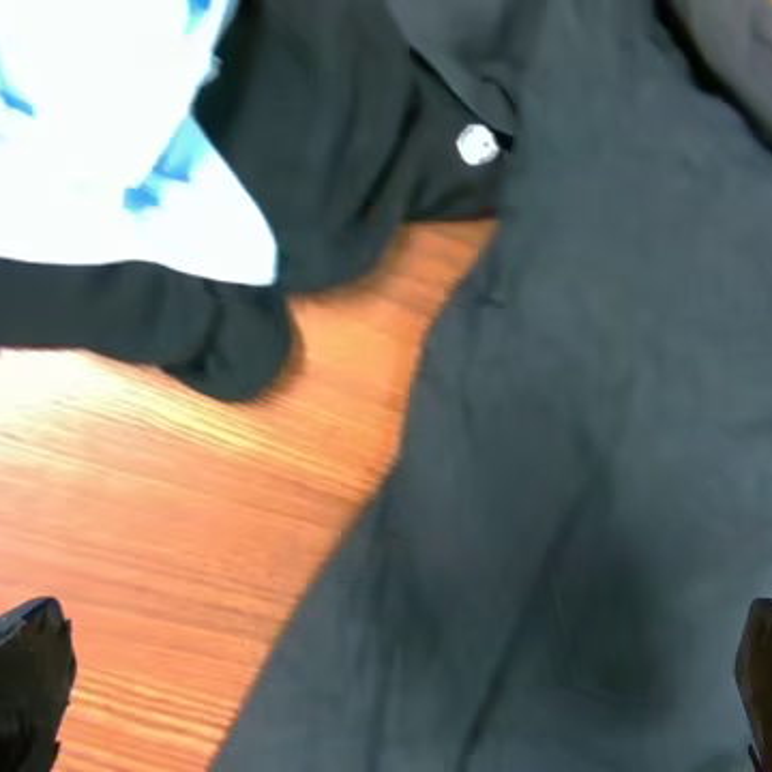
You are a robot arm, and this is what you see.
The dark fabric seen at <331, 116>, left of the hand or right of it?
left
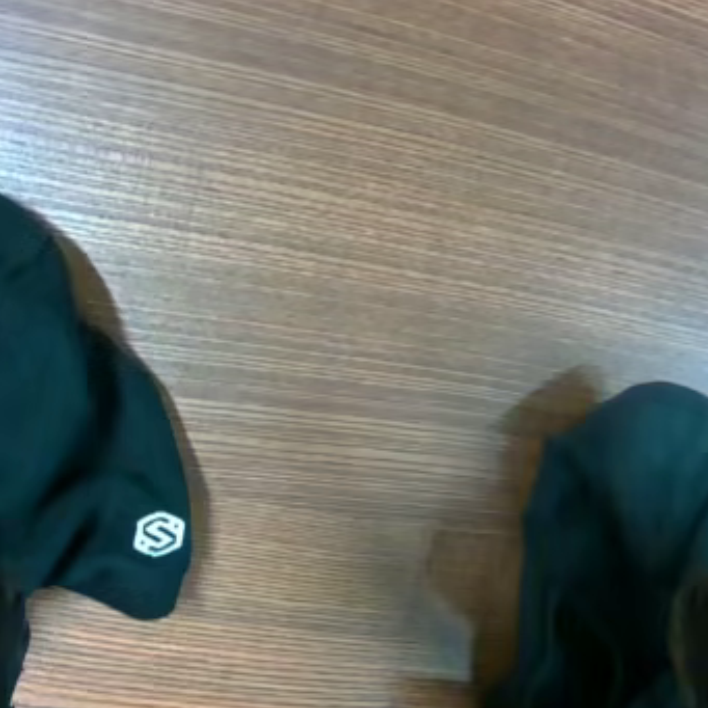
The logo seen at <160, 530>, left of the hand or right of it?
left
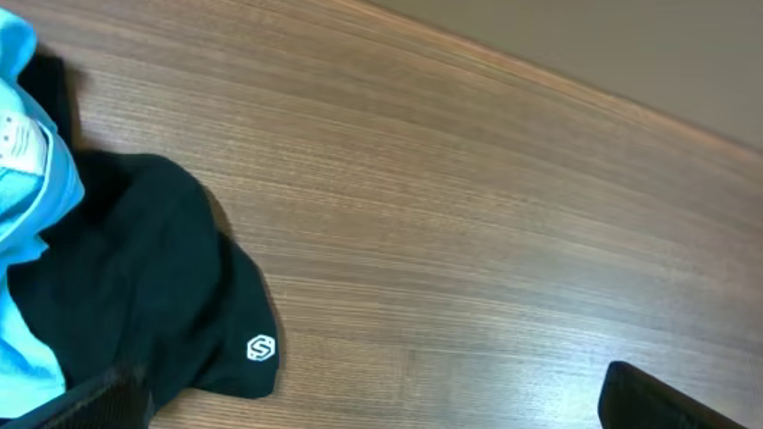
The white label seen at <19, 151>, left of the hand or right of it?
left
